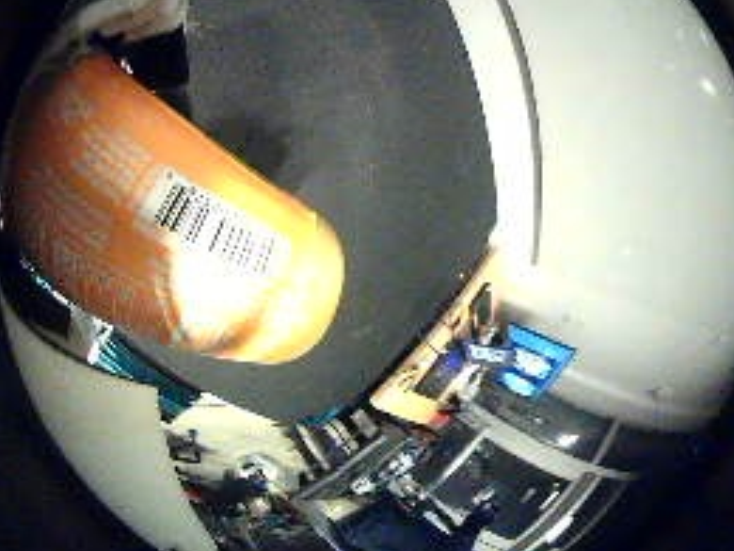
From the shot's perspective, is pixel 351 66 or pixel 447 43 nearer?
pixel 351 66

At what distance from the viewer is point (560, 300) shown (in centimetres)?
75.1

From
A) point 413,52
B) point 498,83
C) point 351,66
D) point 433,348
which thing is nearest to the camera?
point 351,66

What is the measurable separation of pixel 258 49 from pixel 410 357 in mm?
812

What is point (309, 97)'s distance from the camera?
22.1 centimetres

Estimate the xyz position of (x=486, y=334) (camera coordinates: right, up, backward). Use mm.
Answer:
(685, -371, -1155)

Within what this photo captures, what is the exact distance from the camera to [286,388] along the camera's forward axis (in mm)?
377

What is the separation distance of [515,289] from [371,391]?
92.3cm

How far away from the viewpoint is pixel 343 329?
0.406m

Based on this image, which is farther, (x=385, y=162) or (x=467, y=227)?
(x=467, y=227)

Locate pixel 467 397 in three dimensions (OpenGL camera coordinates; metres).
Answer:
(0.676, -0.881, -1.350)

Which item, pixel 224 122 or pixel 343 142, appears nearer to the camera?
pixel 224 122

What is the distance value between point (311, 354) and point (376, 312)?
5.95 inches

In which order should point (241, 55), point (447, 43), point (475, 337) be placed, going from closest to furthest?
point (241, 55) < point (447, 43) < point (475, 337)

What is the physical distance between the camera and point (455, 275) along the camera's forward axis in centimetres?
60.2

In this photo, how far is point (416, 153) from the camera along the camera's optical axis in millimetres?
365

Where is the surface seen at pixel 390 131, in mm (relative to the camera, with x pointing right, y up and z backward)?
(41, 246, -315)

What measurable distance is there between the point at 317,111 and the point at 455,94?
1.262 feet

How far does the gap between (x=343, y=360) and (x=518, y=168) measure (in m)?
0.719

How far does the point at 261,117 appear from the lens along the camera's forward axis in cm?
20.1

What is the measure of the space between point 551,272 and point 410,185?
0.755 meters

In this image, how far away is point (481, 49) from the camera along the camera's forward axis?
304 millimetres

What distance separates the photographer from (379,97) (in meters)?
0.277
